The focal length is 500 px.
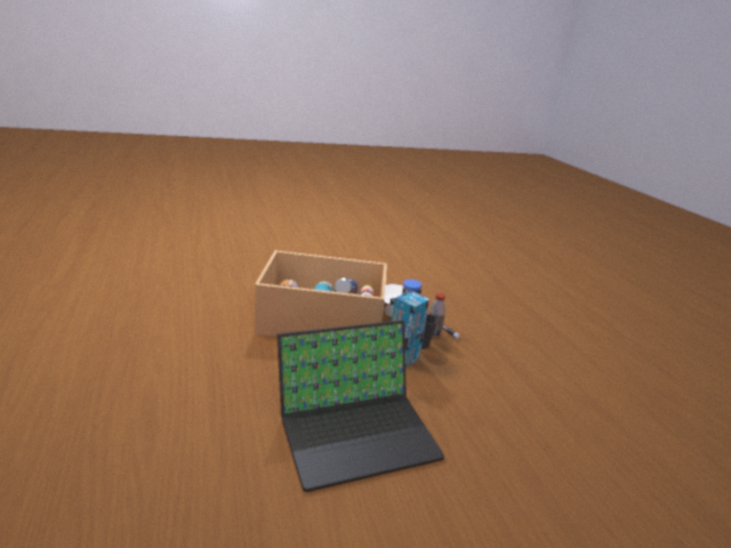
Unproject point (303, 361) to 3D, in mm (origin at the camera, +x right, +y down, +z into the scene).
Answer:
(-150, 211, 1203)

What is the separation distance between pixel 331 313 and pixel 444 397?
0.409 meters

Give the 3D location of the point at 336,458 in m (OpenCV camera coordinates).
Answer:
(-0.064, 0.405, 1.094)

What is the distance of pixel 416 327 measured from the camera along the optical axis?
140.6 cm

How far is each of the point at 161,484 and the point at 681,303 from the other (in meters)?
2.045

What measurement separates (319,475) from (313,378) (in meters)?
0.240

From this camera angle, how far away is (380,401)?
128.2 cm

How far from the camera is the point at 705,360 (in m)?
1.648

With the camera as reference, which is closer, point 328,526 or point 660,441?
point 328,526

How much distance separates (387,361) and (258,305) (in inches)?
17.55

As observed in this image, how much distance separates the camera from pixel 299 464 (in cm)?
107.1

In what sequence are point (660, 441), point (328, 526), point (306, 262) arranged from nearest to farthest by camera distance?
point (328, 526), point (660, 441), point (306, 262)

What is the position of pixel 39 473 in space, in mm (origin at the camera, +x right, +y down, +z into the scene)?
(-646, 396, 1007)

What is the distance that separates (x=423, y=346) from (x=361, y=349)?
0.340 m

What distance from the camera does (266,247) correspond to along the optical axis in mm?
2144

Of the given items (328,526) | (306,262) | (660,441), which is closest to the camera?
(328,526)

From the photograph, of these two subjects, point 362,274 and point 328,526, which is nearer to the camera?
point 328,526

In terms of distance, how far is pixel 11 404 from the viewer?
116.9 centimetres

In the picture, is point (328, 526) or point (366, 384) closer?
point (328, 526)

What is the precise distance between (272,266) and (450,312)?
0.646 meters

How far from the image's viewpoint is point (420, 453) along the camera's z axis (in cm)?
112.9

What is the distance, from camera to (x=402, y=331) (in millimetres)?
1293

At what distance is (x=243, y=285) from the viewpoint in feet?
5.919
